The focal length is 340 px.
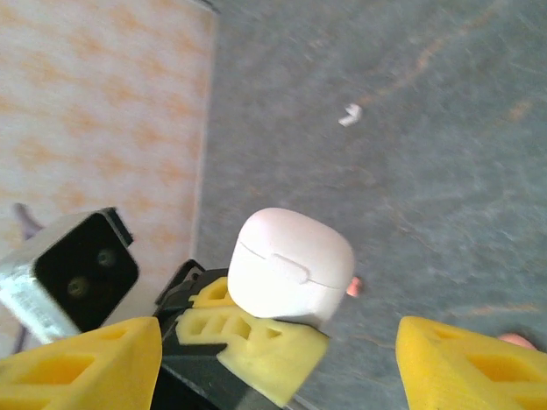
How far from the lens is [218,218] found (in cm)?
64.2

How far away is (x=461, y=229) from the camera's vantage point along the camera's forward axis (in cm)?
32.2

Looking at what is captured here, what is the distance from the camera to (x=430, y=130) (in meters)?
0.350

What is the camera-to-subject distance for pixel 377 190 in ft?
1.288

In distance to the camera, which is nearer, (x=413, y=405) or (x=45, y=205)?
(x=413, y=405)

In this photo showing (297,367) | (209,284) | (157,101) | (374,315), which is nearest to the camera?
(297,367)

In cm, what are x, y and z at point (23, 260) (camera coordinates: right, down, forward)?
(-9.4, 2.1, 12.9)

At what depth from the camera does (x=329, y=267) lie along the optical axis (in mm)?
120

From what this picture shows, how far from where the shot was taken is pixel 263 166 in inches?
21.78

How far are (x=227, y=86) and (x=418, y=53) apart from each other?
14.99 inches

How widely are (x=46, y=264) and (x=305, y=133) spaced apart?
400 millimetres

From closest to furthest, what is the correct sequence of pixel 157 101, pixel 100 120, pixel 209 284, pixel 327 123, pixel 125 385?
pixel 125 385 < pixel 209 284 < pixel 327 123 < pixel 100 120 < pixel 157 101

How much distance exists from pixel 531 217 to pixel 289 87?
35.8 centimetres

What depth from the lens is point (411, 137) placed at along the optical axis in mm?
365

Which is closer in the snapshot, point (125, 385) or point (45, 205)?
point (125, 385)

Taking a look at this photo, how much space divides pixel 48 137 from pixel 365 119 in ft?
1.774

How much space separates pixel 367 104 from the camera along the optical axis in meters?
0.411

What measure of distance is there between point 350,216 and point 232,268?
0.307 meters

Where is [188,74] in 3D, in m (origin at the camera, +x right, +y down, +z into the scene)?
(-0.189, -0.292, 0.762)

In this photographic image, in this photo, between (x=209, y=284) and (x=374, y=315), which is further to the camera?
(x=374, y=315)

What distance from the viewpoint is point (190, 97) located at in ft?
2.525

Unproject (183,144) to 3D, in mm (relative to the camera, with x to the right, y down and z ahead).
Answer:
(-201, -134, 767)

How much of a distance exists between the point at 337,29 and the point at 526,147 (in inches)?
11.10
